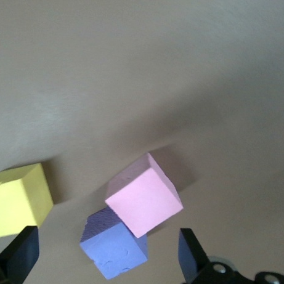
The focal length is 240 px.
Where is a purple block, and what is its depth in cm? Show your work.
Pixel: (115, 243)
Endpoints: (91, 215), (134, 267)
Size in pixels = sqrt((134 - 91)^2 + (267 - 215)^2) = 67 px
Actual size ≈ 8.4 cm
Depth = focal length * actual size / size in pixels = 240 * 8.4 / 67 = 30.1 cm
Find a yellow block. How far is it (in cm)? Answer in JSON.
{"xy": [13, 199], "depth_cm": 26.1}
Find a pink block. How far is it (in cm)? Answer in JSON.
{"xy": [143, 195], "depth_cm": 25.9}
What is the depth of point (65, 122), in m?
0.296
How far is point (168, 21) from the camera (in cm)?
26.4
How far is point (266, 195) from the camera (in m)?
0.315
